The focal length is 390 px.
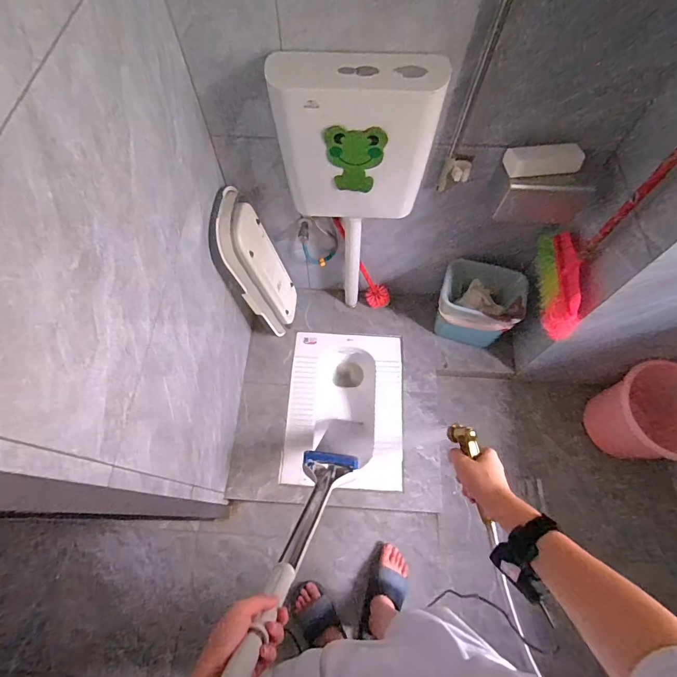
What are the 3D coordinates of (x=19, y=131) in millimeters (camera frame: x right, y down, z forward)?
(-354, -230, 435)

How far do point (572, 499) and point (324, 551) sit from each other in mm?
912

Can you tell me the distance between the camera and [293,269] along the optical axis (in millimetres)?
1505

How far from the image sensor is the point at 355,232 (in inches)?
46.59

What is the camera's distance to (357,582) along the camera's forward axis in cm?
124.5

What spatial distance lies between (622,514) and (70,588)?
1.833m

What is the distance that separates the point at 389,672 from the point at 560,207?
112.9 centimetres

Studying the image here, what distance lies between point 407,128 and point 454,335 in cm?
88.1

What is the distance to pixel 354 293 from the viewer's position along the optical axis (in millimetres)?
1515

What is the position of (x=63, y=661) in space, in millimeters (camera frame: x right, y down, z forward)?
(-825, 968, 1177)

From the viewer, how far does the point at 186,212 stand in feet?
2.908

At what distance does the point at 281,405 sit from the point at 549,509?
104.8 cm

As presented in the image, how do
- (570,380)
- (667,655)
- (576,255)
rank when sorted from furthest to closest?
(570,380) > (576,255) > (667,655)

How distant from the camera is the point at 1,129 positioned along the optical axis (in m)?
0.414

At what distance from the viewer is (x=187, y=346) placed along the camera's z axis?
3.051 ft

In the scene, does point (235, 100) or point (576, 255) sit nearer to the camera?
point (235, 100)

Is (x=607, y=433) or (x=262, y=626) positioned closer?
(x=262, y=626)

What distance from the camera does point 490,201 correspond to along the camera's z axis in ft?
3.583

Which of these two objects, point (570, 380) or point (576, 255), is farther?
point (570, 380)

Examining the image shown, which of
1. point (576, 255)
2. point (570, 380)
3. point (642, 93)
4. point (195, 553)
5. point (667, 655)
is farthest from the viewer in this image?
point (570, 380)

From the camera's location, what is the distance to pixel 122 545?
128.1 centimetres

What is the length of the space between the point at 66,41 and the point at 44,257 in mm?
280

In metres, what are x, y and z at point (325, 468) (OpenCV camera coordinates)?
(-0.036, 0.351, 1.059)
